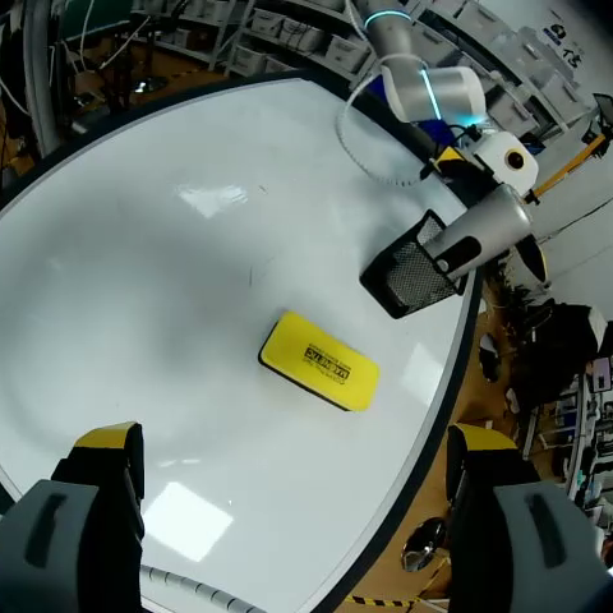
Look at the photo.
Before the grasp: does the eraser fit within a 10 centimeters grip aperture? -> yep
